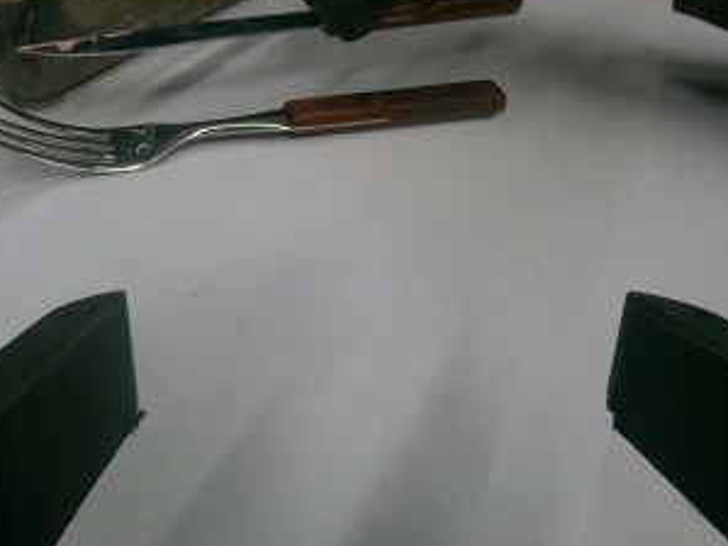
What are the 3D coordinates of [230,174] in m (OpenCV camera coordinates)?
(-0.047, -0.035, 0.182)

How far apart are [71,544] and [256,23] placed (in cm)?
17.4

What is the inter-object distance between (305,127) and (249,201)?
0.043 meters

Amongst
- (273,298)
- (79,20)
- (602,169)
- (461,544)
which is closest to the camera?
(461,544)

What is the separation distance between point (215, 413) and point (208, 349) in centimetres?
1.8

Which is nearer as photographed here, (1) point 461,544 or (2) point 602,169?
(1) point 461,544

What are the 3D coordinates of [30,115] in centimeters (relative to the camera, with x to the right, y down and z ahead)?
(-11.6, -5.5, 17.4)

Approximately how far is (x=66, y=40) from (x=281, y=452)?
16.1 cm

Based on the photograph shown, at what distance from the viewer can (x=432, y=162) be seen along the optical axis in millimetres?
208

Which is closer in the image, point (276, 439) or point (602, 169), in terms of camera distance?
point (276, 439)

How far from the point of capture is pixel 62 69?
0.184 meters

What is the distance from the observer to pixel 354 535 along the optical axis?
0.116 m

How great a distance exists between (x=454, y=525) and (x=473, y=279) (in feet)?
0.252

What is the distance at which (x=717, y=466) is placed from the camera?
71 mm

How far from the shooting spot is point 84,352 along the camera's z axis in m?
0.069

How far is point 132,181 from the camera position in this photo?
17.1 centimetres

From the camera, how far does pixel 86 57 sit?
19.0cm

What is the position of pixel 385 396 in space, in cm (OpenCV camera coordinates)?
(0.5, 3.2, 13.9)

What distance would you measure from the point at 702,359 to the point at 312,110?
16.1 cm

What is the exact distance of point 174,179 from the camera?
6.89 inches

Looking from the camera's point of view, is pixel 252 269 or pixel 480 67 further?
pixel 480 67

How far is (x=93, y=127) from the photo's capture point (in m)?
0.184

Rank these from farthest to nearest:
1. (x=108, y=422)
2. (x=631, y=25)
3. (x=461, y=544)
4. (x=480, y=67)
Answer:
(x=631, y=25) → (x=480, y=67) → (x=461, y=544) → (x=108, y=422)
